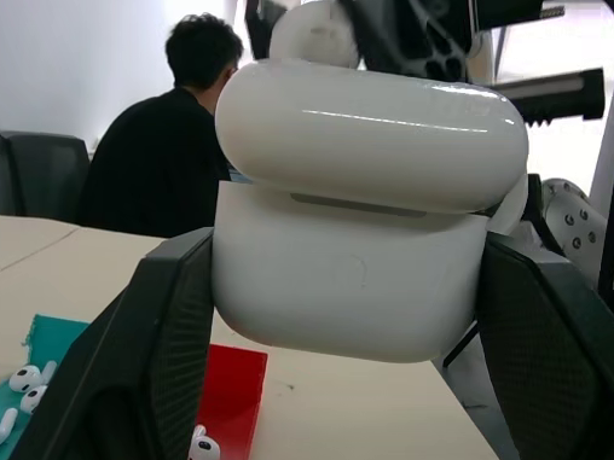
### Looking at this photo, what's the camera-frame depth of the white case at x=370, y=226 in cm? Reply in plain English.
It's roughly 8.7 cm from the lens.

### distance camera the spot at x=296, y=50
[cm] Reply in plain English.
About 10.2 cm.

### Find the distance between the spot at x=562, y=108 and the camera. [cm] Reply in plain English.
13.9 cm or so.

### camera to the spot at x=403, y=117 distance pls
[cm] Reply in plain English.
7.5 cm.

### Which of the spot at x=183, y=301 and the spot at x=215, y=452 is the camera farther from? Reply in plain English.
The more distant is the spot at x=215, y=452.

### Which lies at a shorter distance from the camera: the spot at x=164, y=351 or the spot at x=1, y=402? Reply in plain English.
That would be the spot at x=164, y=351.

